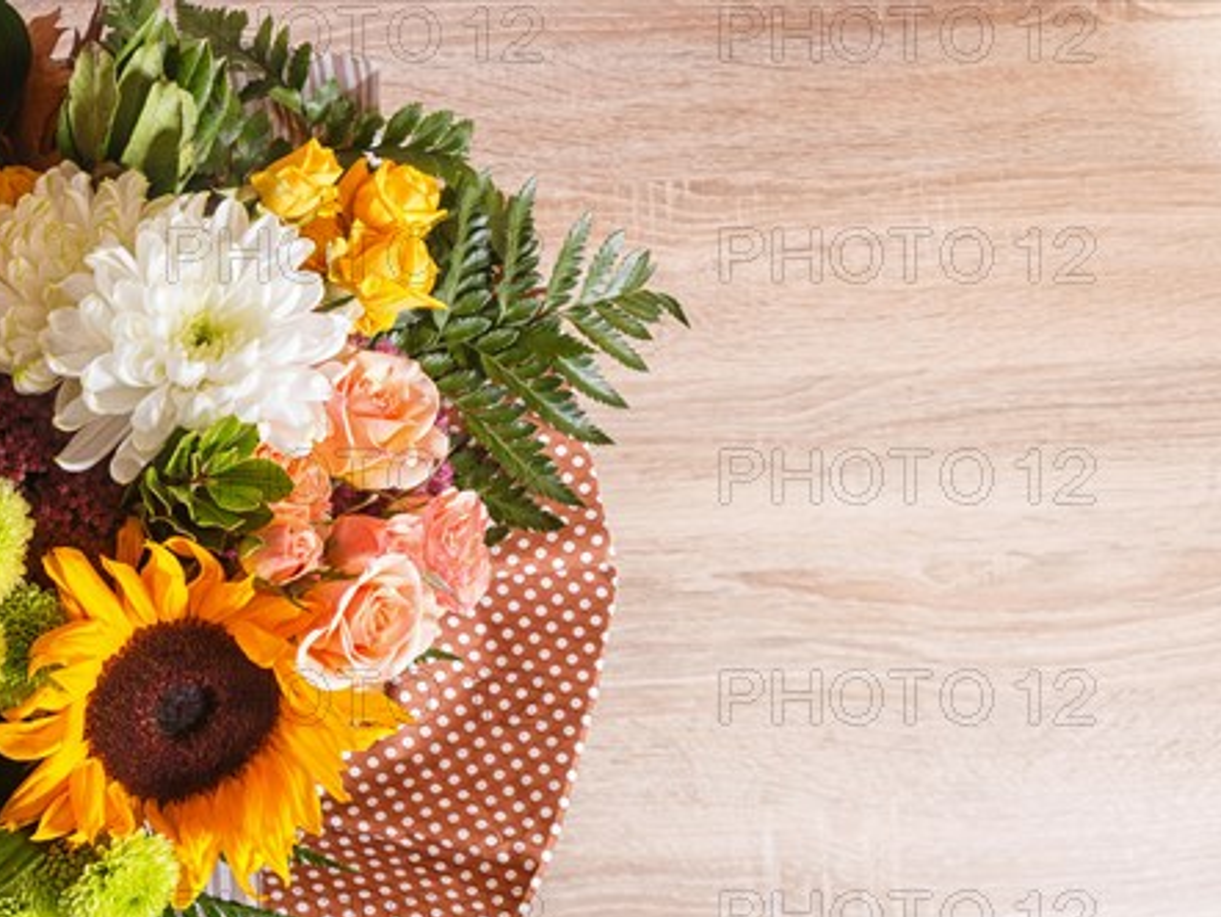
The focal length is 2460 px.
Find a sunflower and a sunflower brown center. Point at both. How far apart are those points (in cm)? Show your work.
Sunflower: at (180, 716), depth ≈ 83.5 cm
Sunflower brown center: at (180, 711), depth ≈ 83.5 cm
Gap across the image ≈ 0.2 cm
Depth gap = 83.5 − 83.5 = 0.0 cm
Total distance = √(gap across the image² + depth gap²) = √(0.2² + 0.0²) = 0.2 cm
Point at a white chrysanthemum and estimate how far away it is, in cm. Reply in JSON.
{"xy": [191, 338], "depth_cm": 79.3}
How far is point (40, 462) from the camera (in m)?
0.817
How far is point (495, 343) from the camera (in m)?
0.901
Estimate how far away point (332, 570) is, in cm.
82.7
